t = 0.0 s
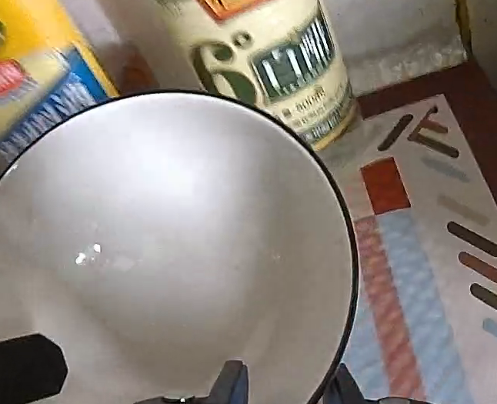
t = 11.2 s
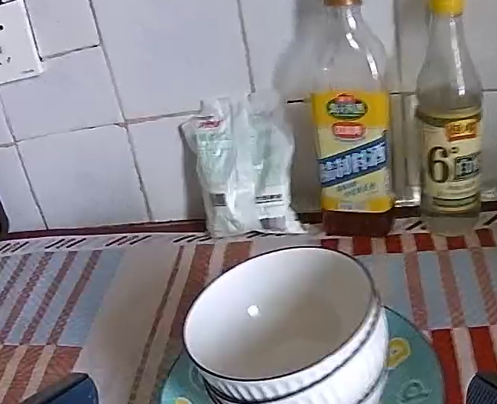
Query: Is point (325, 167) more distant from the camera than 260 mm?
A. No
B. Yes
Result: B
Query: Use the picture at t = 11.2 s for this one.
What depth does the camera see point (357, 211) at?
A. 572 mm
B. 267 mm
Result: A
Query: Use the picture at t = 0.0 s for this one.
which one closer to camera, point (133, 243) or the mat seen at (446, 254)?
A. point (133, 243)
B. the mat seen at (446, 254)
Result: A
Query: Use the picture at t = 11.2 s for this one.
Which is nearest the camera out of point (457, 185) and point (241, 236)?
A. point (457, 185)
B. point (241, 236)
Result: A
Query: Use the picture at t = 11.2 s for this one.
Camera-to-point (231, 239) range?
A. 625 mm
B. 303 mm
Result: A
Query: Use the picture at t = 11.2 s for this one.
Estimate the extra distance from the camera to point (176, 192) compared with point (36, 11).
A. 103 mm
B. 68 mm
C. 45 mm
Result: A
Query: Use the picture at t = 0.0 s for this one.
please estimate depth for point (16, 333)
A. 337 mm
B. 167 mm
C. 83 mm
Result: B
